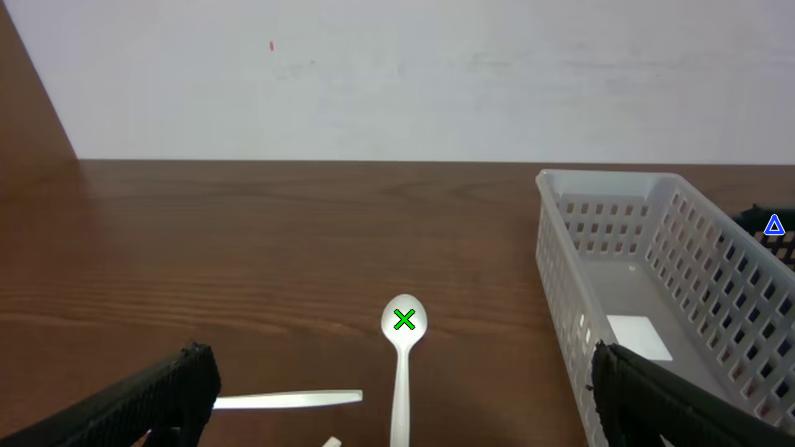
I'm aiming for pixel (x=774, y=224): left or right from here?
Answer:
right
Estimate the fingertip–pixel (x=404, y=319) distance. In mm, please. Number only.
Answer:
227
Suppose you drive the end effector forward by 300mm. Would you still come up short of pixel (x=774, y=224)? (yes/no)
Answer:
No.
